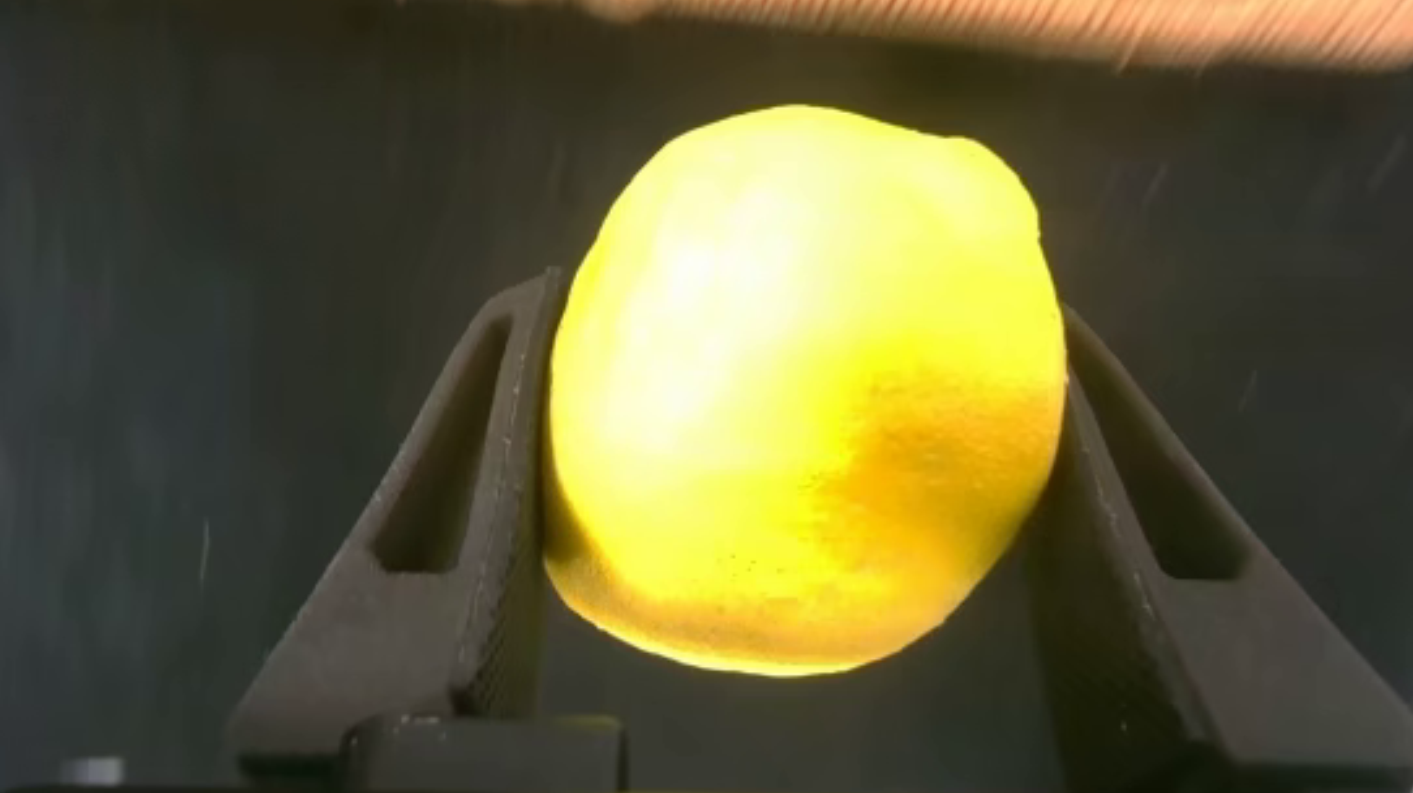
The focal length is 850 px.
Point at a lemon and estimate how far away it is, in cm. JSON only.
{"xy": [804, 408], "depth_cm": 8.4}
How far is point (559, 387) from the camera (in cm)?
10.1
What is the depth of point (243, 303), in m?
0.238
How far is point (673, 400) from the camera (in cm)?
8.8
